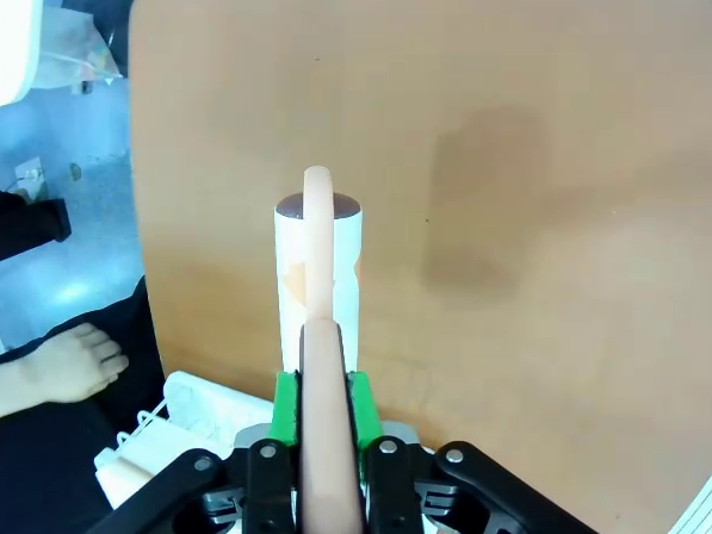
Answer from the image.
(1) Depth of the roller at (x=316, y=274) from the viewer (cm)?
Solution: 18.9 centimetres
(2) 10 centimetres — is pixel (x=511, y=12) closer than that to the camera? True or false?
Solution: false
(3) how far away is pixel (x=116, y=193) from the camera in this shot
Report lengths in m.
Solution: 1.257 metres
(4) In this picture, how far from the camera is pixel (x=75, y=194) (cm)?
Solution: 132.6 centimetres
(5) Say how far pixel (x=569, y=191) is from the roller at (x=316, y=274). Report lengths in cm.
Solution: 18.1 centimetres
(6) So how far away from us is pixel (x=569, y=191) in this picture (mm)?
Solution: 258 millimetres
